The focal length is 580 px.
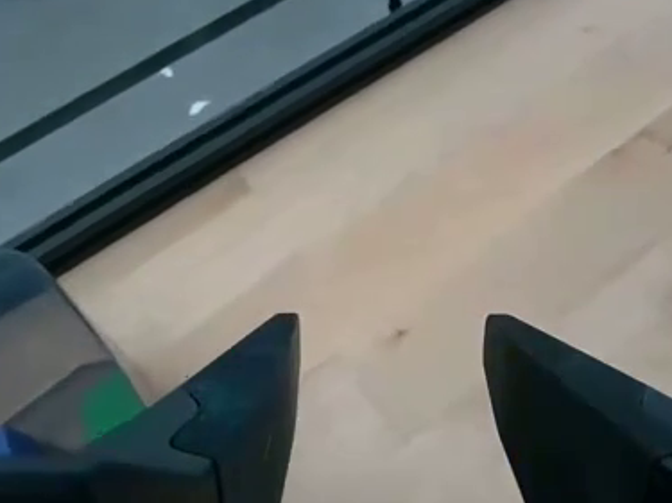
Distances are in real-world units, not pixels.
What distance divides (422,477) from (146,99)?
1528 millimetres

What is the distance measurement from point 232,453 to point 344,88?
27.3cm

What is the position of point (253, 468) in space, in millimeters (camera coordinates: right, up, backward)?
(-10, -28, -74)

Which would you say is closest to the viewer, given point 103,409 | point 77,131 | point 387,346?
point 103,409

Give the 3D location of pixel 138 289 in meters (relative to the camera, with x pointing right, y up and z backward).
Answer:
(-0.094, -0.018, -0.276)

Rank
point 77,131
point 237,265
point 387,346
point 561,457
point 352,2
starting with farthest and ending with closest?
point 352,2, point 77,131, point 237,265, point 387,346, point 561,457

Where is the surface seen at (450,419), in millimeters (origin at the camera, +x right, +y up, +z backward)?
(45, -66, -229)

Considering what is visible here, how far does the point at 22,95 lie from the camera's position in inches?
64.16

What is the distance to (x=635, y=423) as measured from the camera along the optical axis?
66mm

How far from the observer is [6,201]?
144.9 cm

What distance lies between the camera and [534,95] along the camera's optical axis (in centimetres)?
30.3

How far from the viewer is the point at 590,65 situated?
309mm

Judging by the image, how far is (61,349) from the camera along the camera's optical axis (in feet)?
0.862

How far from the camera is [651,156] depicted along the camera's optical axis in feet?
0.906

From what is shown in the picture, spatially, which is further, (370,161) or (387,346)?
(370,161)

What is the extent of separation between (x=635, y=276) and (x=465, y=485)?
11.6 centimetres

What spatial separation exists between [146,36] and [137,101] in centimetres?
25.4

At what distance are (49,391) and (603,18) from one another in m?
0.343

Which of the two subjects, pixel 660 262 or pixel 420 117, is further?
pixel 420 117

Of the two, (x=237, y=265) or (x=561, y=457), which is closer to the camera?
(x=561, y=457)

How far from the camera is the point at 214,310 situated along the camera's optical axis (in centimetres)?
26.5

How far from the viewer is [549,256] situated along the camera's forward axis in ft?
0.845

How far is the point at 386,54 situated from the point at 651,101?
13.8 centimetres
